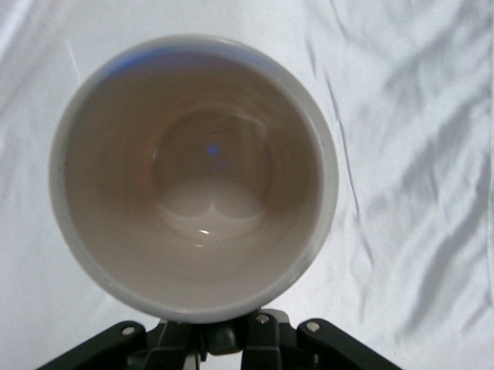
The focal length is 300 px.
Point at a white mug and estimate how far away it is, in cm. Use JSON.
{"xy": [194, 169], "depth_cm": 18.0}
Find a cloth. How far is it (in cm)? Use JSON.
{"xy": [395, 71], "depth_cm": 27.8}
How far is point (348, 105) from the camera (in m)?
0.28
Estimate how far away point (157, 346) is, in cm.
9.7
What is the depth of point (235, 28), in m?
0.28
